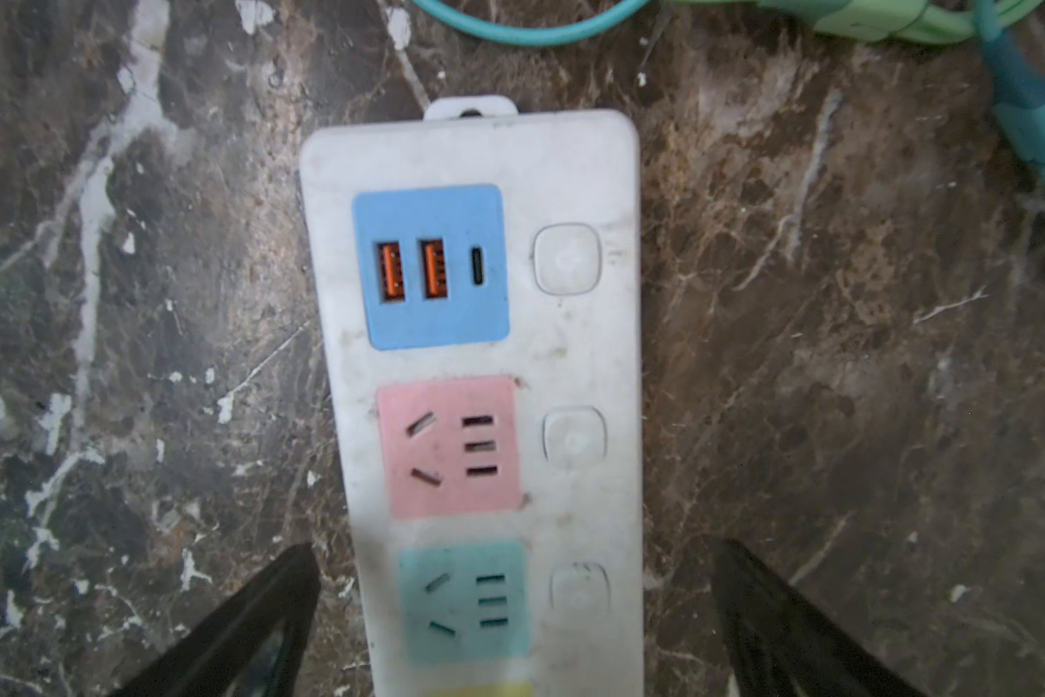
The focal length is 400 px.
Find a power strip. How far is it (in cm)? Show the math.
Location: (471, 222)
Endpoints: (333, 398), (640, 396)
Span in pixels = √((640 − 333)² + (398 − 396)²) = 307 px
Actual span ≈ 7.2 cm
Distance from the camera = focal length × actual span ÷ span in pixels = 400 × 7.2 ÷ 307 = 9.4 cm
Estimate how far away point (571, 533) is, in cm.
10.0
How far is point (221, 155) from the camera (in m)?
0.116
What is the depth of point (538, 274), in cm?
9.1
